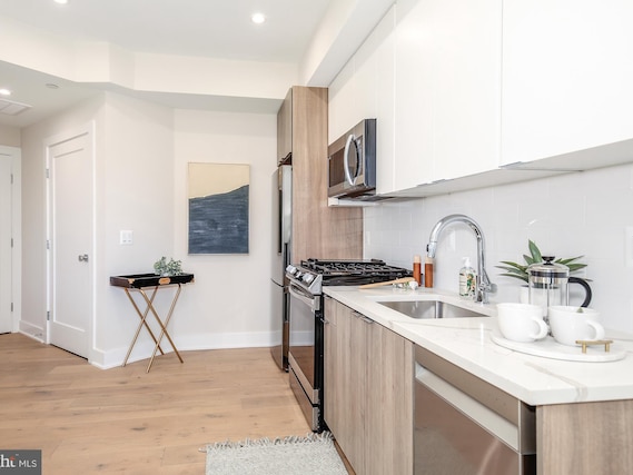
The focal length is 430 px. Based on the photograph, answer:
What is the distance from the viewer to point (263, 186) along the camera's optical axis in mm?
4337

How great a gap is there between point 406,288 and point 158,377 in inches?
88.3

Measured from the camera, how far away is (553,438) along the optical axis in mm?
805

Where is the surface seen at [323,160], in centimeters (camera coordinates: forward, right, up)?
(338, 5, 61)

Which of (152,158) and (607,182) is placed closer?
(607,182)

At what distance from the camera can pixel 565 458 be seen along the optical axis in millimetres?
807

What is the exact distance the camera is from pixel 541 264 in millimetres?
1278

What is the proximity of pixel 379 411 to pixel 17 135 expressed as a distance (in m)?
5.20

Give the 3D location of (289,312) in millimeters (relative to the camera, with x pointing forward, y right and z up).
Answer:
(3090, -192, -538)

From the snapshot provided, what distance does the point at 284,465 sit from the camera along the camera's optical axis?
2.12 metres

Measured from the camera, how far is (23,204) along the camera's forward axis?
485 cm

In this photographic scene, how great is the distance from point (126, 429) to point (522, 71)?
2671mm

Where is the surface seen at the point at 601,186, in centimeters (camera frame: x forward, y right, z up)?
(136, 91, 16)

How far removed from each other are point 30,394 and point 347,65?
3.20 metres

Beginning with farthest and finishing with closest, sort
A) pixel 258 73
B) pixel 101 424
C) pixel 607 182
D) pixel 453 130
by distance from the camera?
pixel 258 73 > pixel 101 424 > pixel 453 130 > pixel 607 182

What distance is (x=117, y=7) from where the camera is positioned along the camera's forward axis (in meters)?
2.88

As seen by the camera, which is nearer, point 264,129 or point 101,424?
point 101,424

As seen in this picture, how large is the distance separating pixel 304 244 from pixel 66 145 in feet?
8.61

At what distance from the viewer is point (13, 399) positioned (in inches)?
116

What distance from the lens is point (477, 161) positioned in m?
1.44

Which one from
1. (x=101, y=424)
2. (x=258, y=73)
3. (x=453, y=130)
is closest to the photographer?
(x=453, y=130)

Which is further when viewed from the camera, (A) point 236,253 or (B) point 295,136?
(A) point 236,253

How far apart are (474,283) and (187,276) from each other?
2636 millimetres
